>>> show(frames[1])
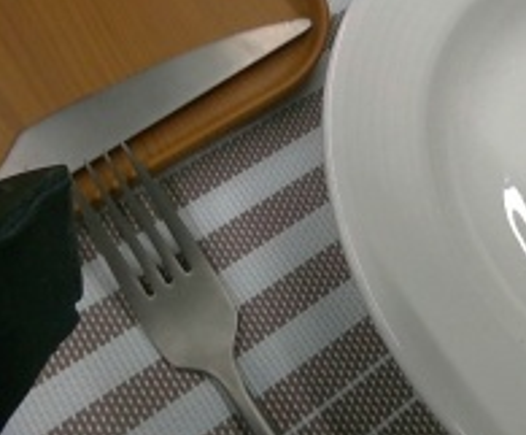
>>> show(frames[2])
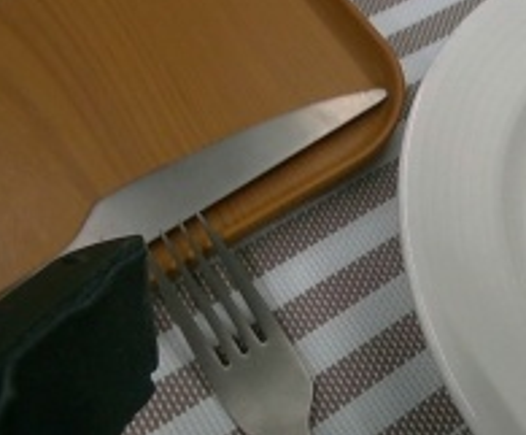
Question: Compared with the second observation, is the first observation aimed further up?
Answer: no

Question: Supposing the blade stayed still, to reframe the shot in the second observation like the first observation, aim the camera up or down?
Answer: down

